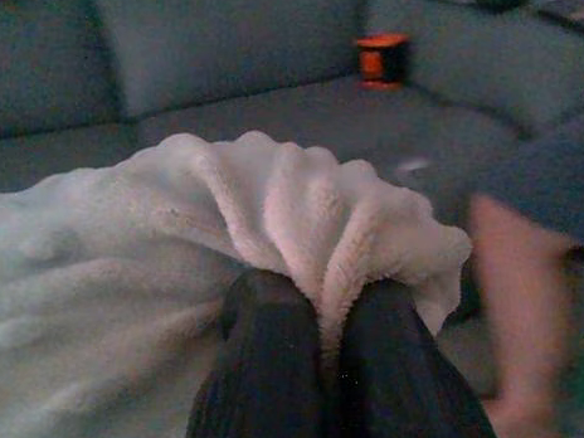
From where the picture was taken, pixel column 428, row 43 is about 102.8 cm away.
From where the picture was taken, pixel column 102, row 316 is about 9.3 cm away.
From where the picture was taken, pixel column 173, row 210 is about 10.1 cm away.
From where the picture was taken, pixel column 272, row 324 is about 6.8 cm away.
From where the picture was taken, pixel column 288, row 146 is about 11.6 cm away.
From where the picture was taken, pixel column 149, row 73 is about 100.1 cm away.
